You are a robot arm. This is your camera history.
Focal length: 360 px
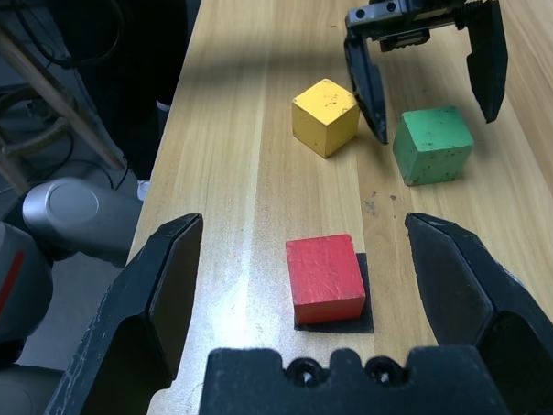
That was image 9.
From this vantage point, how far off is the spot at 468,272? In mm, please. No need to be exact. 87 mm
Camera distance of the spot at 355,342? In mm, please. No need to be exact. 210 mm
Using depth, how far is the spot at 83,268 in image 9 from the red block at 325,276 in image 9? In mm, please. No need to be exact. 1037 mm
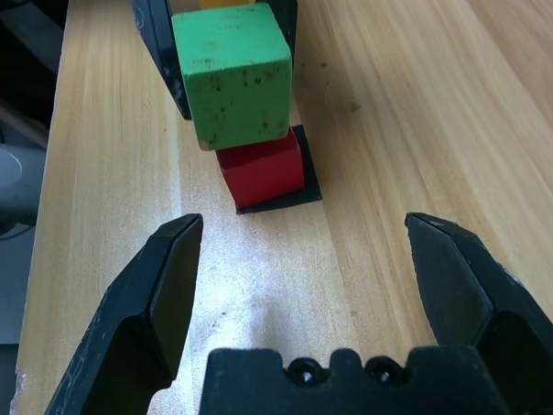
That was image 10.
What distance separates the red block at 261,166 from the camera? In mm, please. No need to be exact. 170 mm
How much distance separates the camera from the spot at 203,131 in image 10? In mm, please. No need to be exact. 146 mm
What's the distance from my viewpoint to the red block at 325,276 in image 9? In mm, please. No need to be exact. 195 mm
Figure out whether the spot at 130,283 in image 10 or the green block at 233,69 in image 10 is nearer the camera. the spot at 130,283 in image 10
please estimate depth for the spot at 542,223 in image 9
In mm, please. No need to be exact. 246 mm
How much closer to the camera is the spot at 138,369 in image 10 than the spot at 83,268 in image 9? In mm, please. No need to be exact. 954 mm
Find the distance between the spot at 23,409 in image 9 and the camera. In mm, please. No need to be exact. 323 mm
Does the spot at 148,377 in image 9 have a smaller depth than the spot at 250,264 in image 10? yes
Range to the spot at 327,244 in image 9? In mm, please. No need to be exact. 206 mm
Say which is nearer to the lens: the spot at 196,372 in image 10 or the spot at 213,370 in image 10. the spot at 213,370 in image 10
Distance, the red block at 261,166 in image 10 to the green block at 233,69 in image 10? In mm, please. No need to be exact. 54 mm
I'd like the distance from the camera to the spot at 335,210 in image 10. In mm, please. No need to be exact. 191 mm
